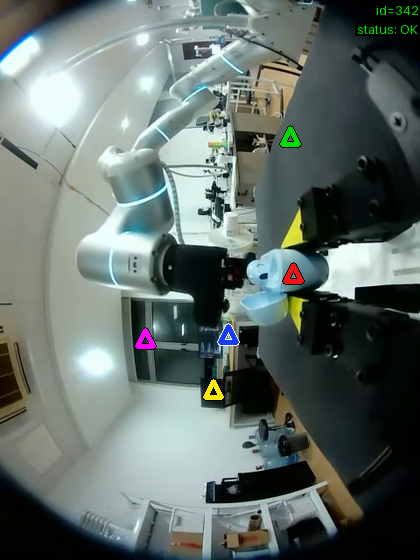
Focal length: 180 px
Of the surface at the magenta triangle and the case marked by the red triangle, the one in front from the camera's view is the case marked by the red triangle.
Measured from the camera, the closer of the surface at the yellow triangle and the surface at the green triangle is the surface at the green triangle.
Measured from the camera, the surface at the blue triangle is 7.1 feet away.
